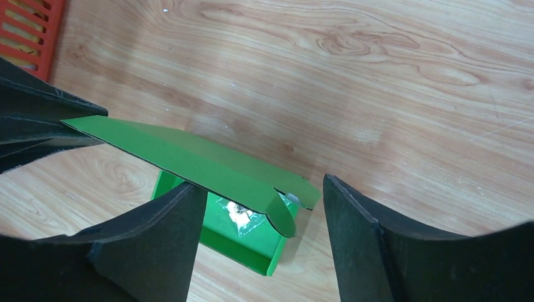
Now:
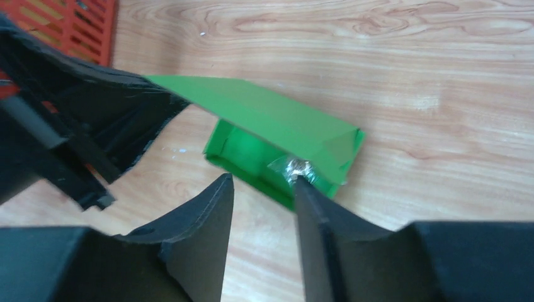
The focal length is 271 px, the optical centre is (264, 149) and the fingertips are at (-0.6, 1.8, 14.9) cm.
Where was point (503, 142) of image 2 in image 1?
[424, 189]
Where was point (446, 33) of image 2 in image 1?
[402, 70]
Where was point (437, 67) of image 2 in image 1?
[386, 103]
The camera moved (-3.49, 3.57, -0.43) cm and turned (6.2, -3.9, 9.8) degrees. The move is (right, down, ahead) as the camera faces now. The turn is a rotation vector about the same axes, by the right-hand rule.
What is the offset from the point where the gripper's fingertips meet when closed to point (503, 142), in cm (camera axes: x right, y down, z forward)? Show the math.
Match in image 1: (424, 189)
Lens distortion: small
With the camera's turn undone = (424, 189) rotated by (-6.2, 3.9, -9.8) degrees = (460, 190)
Parallax in y = 190 - 142 = 48 px
Pixels from centre = 190 - 149 = 41 px
Depth = (focal length × move down - pixels from centre × move ahead) / parallax = (271 × 3.57 - 41 × (-0.43)) / 48 = (967.47 - (-17.63)) / 48 = 985.1 / 48 = 20.5 cm
Right of the camera ≈ 18.3 cm
Down from the camera ≈ -0.5 cm
From the fingertips = (right, down, depth) - fingertips = (18.3, -0.5, 20.5) - (-0.6, 1.8, 14.9) = (18.9, -2.3, 5.6) cm
Between the fingers? no
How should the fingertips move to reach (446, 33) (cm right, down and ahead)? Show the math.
Match in image 1: (402, 70)
Lens distortion: small
With the camera's turn undone = (402, 70) rotated by (-6.2, 3.9, -9.8) degrees = (408, 75)
Parallax in y = 75 - 33 = 42 px
Pixels from centre = 75 - 149 = -74 px
Depth = (focal length × move down - pixels from centre × move ahead) / parallax = (271 × 3.57 - (-74) × (-0.43)) / 42 = (967.47 - 31.82) / 42 = 935.65 / 42 = 22.3 cm
Right of the camera ≈ 15.2 cm
Down from the camera ≈ -9.7 cm
From the fingertips = (right, down, depth) - fingertips = (15.2, -9.7, 22.3) - (-0.6, 1.8, 14.9) = (15.8, -11.5, 7.4) cm
Between the fingers? no
